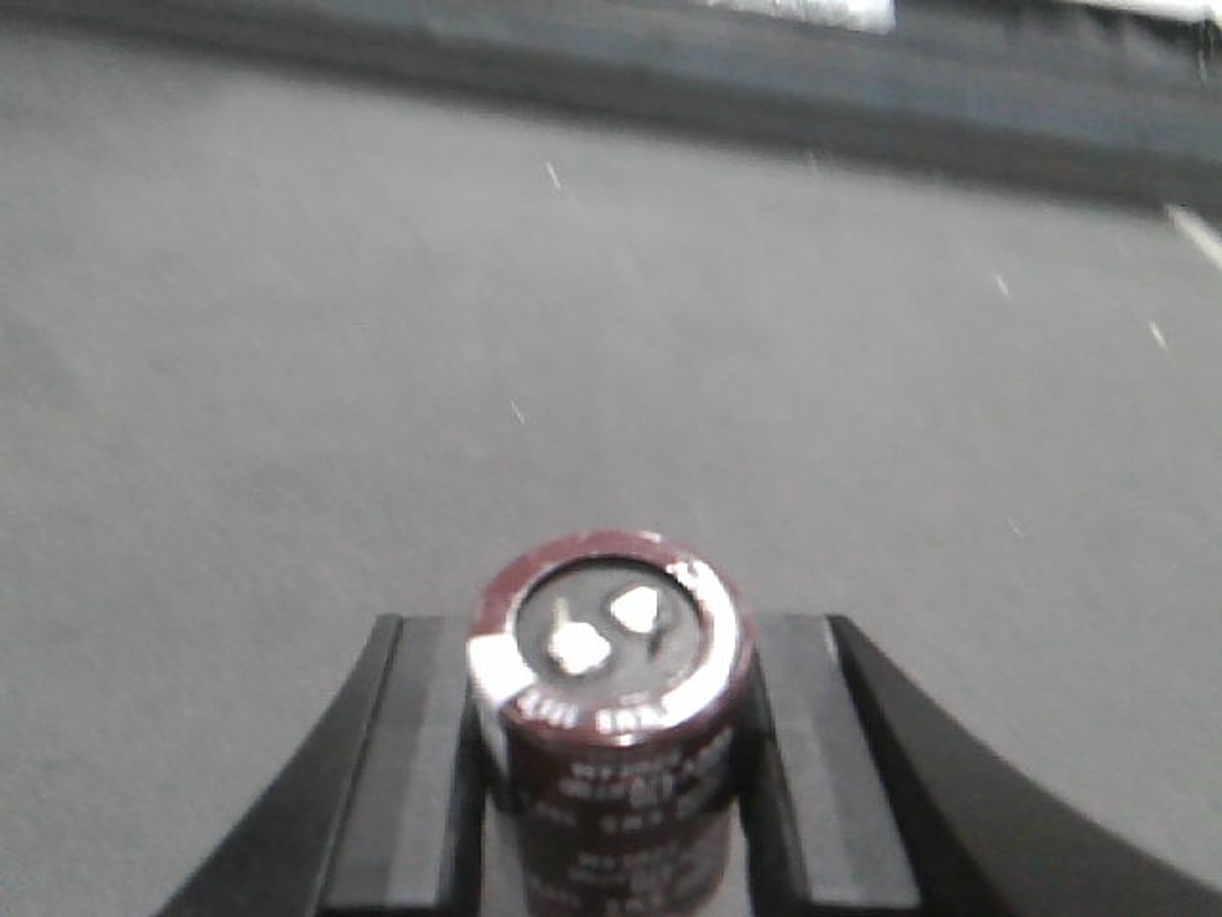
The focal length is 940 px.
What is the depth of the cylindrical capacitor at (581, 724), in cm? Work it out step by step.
Actual size ≈ 2.5 cm
Endpoints: (482, 724), (736, 724)
Size in the image = 736 - 482 = 254 px
Distance = focal length · actual size / size in the image = 940 · 2.5 / 254 = 9.3 cm
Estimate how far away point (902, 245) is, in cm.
69.9
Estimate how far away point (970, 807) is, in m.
0.076
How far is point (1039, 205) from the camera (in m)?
0.797
